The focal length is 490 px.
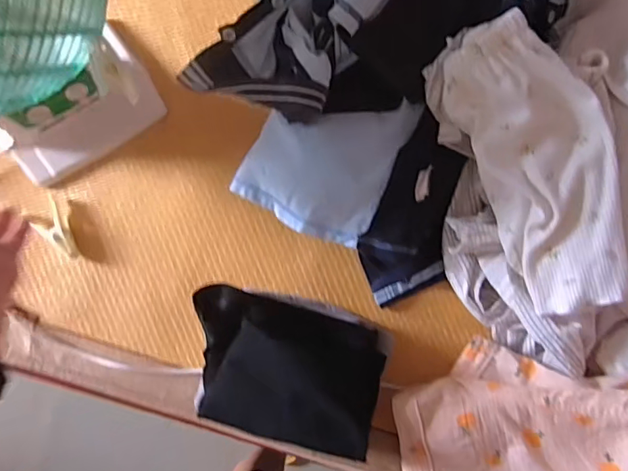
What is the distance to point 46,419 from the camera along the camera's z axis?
1.11 meters

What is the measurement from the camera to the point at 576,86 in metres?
0.46

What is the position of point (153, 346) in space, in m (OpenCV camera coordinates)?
(-0.202, 0.145, 0.639)

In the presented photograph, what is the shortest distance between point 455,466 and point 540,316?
0.708 feet

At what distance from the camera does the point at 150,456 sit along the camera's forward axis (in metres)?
1.18

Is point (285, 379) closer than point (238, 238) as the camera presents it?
Yes

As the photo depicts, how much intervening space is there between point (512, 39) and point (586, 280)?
24.8 cm

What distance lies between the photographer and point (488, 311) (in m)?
0.58

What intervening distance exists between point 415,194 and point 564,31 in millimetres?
259

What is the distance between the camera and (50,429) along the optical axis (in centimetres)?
111.5

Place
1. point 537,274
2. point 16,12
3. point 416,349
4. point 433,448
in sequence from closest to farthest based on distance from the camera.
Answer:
point 16,12, point 537,274, point 433,448, point 416,349

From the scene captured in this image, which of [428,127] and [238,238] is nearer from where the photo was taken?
[428,127]

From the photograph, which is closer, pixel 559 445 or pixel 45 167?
pixel 559 445

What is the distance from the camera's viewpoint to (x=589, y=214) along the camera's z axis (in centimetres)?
47.5

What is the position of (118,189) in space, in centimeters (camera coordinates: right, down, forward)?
(-24.6, -5.5, 66.3)

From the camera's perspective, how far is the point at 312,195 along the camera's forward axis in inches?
23.04

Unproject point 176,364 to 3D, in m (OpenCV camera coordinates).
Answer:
(-0.173, 0.168, 0.634)

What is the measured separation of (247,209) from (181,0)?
0.28 metres

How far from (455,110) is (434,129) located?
62 mm

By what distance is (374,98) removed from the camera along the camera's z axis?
1.854 ft

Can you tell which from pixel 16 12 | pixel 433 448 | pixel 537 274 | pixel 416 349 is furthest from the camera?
pixel 416 349

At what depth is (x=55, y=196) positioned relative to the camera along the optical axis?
664 mm

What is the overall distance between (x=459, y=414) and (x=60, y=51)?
0.56 metres
